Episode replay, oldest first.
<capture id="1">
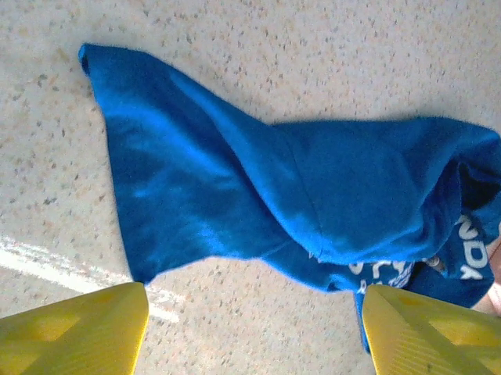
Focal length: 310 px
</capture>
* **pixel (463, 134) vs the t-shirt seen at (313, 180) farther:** Pixel (463, 134).
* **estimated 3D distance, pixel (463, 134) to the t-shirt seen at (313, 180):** 17.9 centimeters.
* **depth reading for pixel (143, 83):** 15.9 centimeters.
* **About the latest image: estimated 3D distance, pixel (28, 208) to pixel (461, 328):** 19.4 centimeters.
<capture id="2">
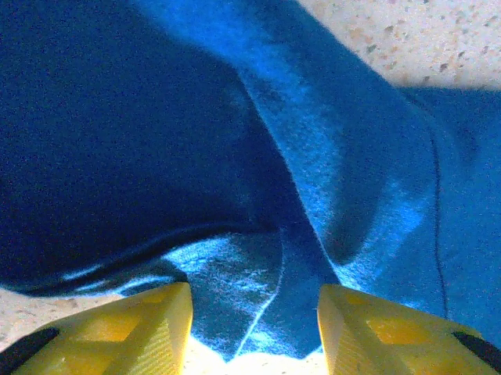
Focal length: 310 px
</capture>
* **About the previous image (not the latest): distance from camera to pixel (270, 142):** 20.5 centimeters.
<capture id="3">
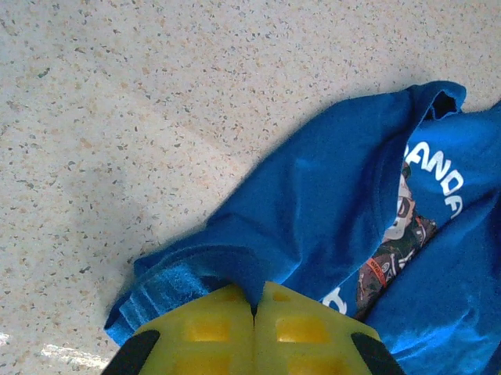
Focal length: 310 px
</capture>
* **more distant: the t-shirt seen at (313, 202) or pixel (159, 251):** The t-shirt seen at (313, 202).
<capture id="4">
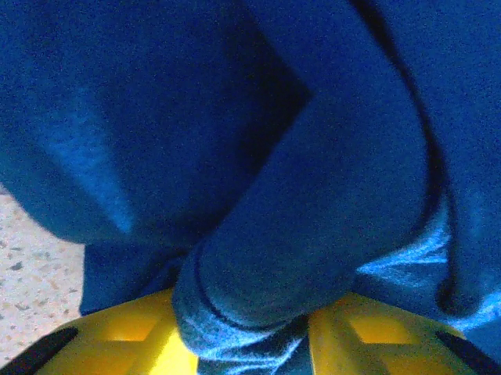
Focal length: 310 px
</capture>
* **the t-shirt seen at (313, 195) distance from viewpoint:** 5.8 centimeters.
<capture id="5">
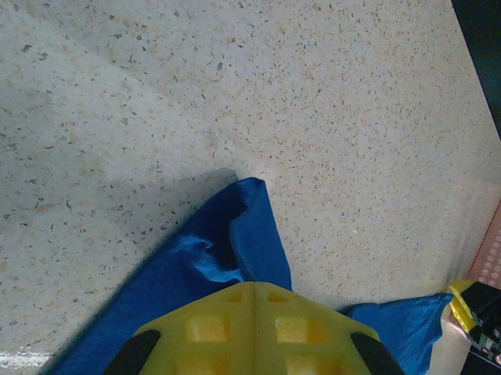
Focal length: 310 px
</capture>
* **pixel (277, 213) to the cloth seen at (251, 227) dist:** 3.6 centimeters.
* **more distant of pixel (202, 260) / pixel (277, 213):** Pixel (277, 213).
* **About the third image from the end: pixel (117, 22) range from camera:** 19.2 centimeters.
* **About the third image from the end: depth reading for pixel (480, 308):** 33.6 centimeters.
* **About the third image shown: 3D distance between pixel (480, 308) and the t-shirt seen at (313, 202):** 25.7 centimeters.
